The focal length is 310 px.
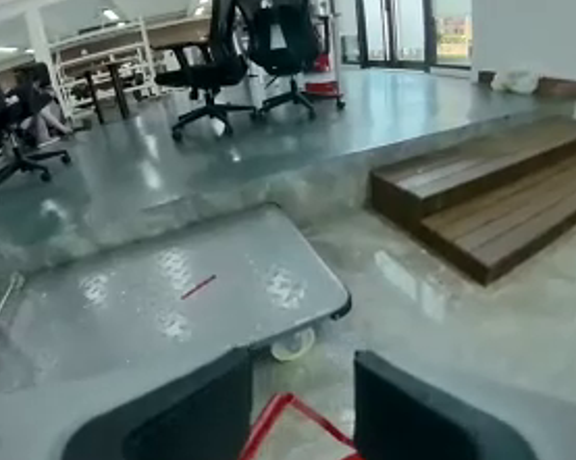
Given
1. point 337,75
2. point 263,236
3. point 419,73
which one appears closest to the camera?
point 263,236

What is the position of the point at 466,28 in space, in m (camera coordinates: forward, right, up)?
(2.817, 2.031, 2.264)

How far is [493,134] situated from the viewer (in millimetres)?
1564

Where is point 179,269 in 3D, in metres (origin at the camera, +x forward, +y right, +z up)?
(0.964, -0.337, -0.127)

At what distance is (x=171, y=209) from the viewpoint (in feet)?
3.795

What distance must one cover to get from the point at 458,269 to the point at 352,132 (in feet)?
3.024

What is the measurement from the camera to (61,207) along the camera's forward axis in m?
1.306

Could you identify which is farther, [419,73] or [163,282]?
[419,73]

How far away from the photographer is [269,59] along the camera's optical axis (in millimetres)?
1812

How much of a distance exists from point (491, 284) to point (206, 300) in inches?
34.78

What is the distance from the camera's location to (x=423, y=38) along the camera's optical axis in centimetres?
347.6

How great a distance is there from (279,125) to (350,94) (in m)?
1.091

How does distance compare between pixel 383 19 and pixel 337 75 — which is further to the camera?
pixel 383 19

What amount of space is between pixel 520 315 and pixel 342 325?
21.20 inches

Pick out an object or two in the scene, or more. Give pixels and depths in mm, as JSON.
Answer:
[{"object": "cart deck", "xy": [181, 282], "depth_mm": 912}]

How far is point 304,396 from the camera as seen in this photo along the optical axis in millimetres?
742

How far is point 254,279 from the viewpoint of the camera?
0.879 m

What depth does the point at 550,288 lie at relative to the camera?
2.749 feet
